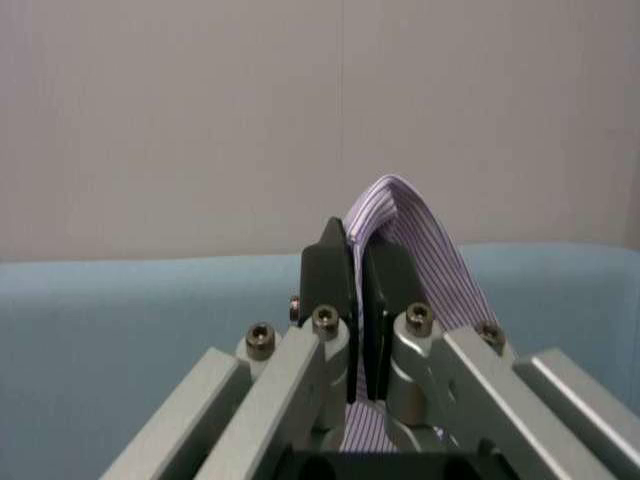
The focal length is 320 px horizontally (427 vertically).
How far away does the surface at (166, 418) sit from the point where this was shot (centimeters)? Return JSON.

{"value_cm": 6.5}

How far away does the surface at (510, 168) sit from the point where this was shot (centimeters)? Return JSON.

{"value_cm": 69.5}

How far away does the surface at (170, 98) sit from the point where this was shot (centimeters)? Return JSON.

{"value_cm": 58.4}

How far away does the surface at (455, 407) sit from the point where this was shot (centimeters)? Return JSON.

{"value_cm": 7.8}

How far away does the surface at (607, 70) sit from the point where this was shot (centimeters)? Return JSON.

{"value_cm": 68.0}

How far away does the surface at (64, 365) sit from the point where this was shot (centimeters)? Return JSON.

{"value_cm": 55.3}

